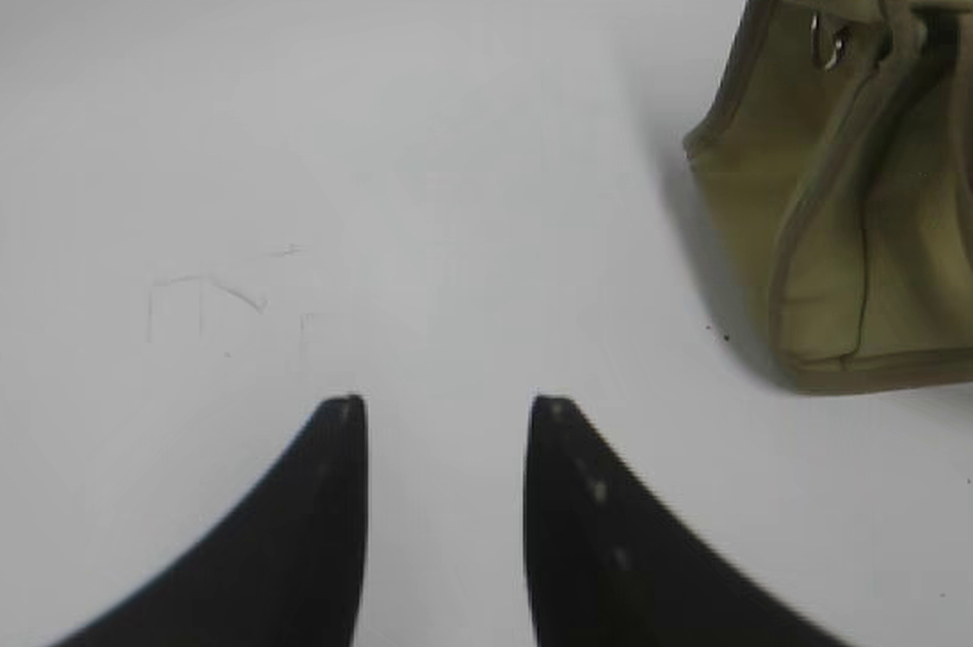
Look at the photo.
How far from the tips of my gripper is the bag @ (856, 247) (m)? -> 0.196m
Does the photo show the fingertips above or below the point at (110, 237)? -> below
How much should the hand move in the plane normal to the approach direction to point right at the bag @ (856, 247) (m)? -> right: 0.126m and down: 0.025m
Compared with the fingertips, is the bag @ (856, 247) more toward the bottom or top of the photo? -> top
